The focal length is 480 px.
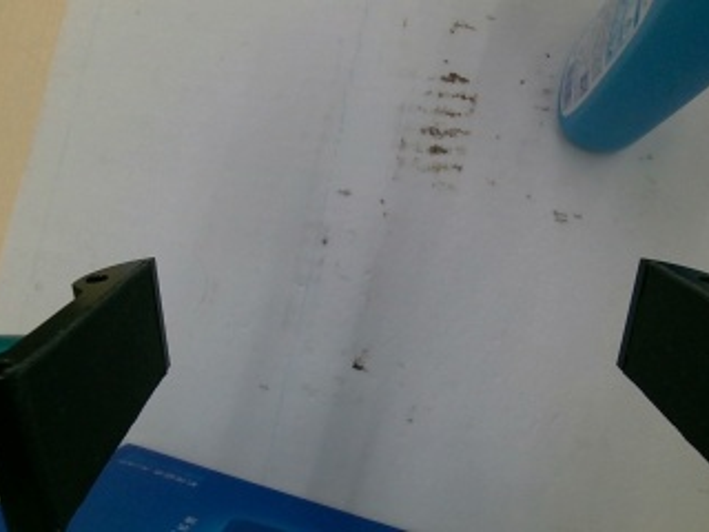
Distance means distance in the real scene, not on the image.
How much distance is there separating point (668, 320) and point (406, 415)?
8.06 inches

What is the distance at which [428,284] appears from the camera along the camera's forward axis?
282mm

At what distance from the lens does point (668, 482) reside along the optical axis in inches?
10.23

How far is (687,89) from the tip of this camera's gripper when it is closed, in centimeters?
17.3

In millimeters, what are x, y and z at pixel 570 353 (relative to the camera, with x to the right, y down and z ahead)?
(121, 49, 270)

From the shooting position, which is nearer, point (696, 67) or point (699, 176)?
point (696, 67)

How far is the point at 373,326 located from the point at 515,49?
18.6cm

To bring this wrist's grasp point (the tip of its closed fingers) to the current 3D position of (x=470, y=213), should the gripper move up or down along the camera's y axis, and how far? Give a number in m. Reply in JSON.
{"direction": "up", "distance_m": 0.032}

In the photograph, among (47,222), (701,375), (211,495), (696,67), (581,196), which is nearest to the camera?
(701,375)

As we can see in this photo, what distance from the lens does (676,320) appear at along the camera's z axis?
0.284 ft

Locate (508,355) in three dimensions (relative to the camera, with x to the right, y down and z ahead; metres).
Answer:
(0.087, 0.051, 0.274)

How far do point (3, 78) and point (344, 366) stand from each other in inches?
12.19

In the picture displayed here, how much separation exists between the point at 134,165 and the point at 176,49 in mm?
81

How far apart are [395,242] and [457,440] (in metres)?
0.118

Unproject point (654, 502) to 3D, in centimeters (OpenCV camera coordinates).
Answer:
(16.2, 12.8, 26.0)

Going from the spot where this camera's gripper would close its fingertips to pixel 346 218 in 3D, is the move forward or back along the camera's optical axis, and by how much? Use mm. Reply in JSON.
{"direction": "forward", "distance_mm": 179}

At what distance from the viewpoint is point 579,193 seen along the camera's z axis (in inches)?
10.90

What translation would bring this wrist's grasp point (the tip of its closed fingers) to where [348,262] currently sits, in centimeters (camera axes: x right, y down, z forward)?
(-1.2, -0.4, 17.6)

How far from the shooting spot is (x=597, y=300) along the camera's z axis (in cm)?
27.1

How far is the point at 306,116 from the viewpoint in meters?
0.299

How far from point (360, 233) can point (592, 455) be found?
0.180m

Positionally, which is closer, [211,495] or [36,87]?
[211,495]

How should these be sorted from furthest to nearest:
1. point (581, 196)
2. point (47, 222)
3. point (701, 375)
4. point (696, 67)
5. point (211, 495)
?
point (47, 222) > point (581, 196) > point (211, 495) > point (696, 67) > point (701, 375)

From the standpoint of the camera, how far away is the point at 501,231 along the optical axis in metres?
0.280

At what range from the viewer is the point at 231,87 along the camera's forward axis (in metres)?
0.306

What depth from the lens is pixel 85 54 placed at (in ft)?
1.047

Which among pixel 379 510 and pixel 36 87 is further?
pixel 36 87
